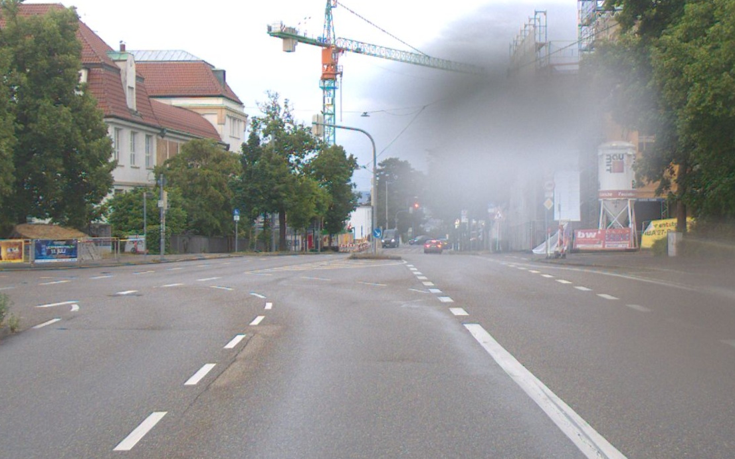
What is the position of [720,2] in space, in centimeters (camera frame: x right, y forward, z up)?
(1116, 3359, 686)

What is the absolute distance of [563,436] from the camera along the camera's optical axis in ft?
26.4

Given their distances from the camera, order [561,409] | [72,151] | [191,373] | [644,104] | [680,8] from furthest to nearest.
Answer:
[72,151], [644,104], [680,8], [191,373], [561,409]

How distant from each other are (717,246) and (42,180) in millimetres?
33444

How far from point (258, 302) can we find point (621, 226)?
49.3 meters

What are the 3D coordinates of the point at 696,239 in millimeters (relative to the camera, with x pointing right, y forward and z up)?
(13751, 44540, -408)

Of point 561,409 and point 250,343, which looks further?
point 250,343

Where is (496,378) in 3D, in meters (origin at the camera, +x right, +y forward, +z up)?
(1.26, 10.48, -1.39)

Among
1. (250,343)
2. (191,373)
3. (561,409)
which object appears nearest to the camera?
(561,409)

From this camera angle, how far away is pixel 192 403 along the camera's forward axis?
9252mm

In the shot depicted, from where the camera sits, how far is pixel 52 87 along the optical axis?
54.9 metres

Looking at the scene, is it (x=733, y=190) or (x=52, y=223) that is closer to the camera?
(x=733, y=190)

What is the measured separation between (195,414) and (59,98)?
5176cm

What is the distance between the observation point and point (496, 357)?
486 inches

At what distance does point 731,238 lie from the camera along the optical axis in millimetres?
39890

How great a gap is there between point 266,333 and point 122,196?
51832 mm

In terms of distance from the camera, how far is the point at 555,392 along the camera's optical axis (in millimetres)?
9737

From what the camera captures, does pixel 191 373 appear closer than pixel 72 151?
Yes

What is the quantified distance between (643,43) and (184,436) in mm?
38329

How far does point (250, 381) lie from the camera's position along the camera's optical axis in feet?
34.1

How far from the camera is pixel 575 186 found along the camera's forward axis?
221ft

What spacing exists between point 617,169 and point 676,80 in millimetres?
31056

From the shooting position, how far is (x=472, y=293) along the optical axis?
74.6ft
